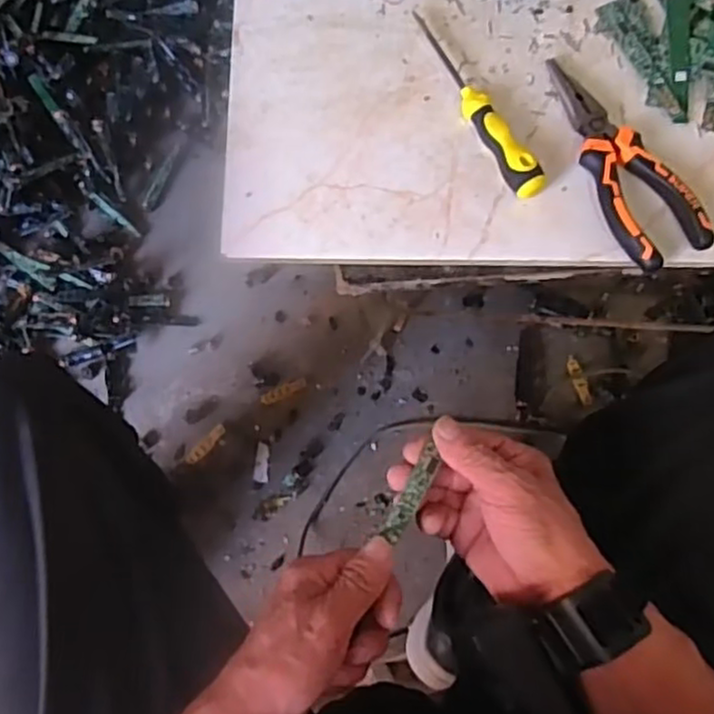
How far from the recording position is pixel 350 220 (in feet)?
1.46

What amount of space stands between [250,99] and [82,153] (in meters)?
0.49

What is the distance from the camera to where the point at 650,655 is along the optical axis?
365 millimetres

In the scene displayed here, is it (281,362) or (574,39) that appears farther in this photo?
(281,362)

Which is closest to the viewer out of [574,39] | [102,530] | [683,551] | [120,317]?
[102,530]

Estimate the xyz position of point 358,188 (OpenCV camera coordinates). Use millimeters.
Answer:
(0, -110, 449)

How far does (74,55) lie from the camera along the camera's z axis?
845 millimetres

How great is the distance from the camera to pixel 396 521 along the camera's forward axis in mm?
407

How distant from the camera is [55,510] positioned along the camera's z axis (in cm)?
37.0

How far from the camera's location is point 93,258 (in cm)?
84.4

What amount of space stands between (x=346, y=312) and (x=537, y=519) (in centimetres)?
53.1

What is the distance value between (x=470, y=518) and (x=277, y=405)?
0.44 meters

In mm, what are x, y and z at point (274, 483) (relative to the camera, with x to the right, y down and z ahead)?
(-100, 147, 819)

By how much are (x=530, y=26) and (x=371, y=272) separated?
212 millimetres

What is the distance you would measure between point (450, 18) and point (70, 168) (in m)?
0.57

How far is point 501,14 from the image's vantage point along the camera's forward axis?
488mm

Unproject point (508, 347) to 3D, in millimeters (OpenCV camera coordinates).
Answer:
(185, -14, 886)

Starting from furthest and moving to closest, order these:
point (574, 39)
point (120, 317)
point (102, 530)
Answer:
point (120, 317) > point (574, 39) > point (102, 530)

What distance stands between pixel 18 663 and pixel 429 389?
595mm

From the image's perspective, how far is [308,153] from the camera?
0.45m

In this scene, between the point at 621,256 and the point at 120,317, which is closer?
the point at 621,256

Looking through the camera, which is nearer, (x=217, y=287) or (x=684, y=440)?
(x=684, y=440)

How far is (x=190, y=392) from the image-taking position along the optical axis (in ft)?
2.77
